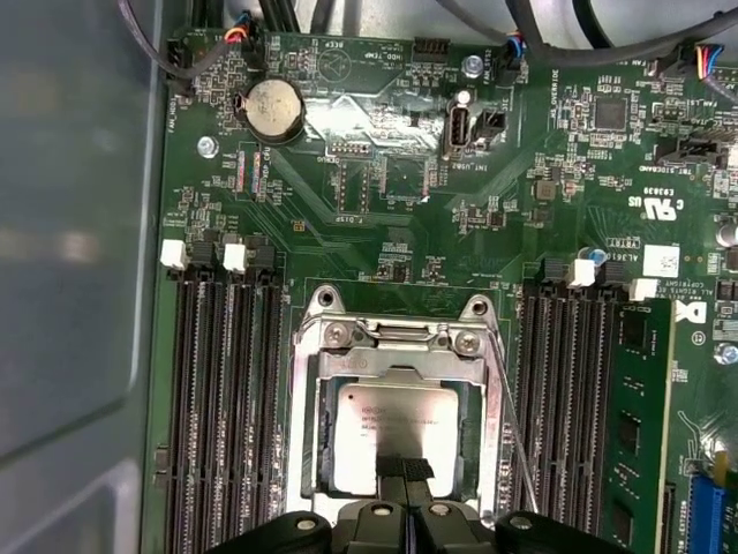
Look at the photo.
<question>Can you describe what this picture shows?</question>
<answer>A black gripper reaches over a green computer motherboard with a processor in its metal socket, memory slots on both sides, a round coin battery and some cables along the top.</answer>
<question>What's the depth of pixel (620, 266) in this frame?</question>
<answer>14.9 centimetres</answer>
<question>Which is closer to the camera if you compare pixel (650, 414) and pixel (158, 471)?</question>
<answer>pixel (650, 414)</answer>
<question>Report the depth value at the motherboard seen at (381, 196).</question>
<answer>16.6 centimetres</answer>
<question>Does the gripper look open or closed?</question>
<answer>The gripper looks closed, with its fingertips together.</answer>
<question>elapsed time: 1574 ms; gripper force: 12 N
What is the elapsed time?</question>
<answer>The elapsed time is 1574 ms.</answer>
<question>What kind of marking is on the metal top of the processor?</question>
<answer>The processor has lines of small printed lettering on its metal top.</answer>
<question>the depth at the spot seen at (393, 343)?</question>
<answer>16.0 centimetres</answer>
